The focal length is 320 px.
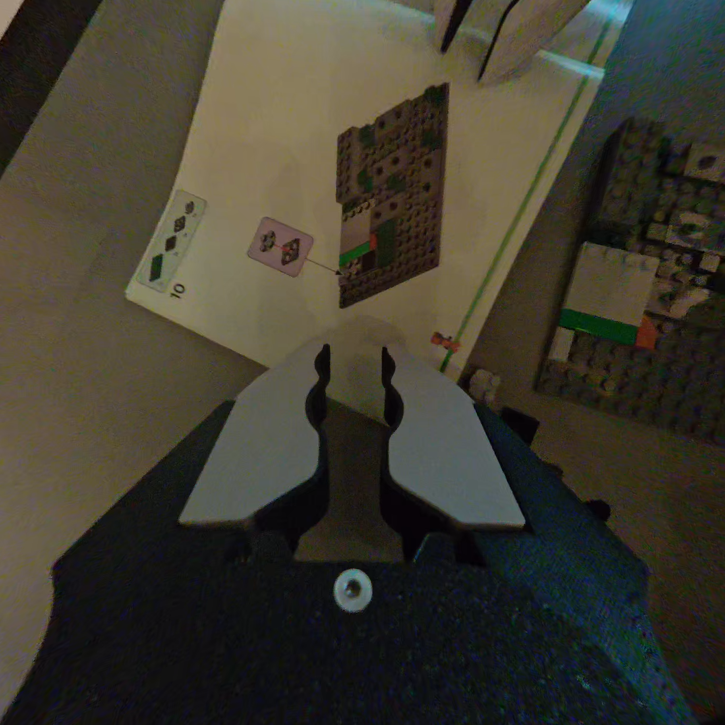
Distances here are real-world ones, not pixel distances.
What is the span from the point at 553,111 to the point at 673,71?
0.212 ft

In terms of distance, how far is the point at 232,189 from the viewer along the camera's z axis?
0.555 feet

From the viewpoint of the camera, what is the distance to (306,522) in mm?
72

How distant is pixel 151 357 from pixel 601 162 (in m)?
0.245

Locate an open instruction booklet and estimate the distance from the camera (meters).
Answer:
(307, 112), 0.167 meters

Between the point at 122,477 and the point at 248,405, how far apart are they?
0.127 m

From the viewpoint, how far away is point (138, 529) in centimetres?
5.9

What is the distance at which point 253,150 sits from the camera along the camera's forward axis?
0.169 metres

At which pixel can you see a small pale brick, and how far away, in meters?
(483, 382), 0.152 meters

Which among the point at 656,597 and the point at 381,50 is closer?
the point at 656,597

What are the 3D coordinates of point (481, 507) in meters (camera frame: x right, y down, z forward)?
(0.024, 0.030, 0.065)

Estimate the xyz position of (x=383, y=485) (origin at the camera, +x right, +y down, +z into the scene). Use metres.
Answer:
(0.005, 0.028, 0.072)

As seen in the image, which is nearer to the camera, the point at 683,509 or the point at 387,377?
the point at 387,377

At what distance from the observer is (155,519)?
0.199 feet

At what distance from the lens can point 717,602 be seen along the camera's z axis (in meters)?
0.139

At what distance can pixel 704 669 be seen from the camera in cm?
13.7

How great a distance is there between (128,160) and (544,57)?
21.9 cm

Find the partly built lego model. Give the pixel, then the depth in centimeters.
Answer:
[658,285], 14.8 centimeters

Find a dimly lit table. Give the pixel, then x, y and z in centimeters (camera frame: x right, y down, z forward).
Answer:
(60, 277), at (-16.6, -4.6, 17.5)

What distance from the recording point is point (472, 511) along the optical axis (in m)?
0.064
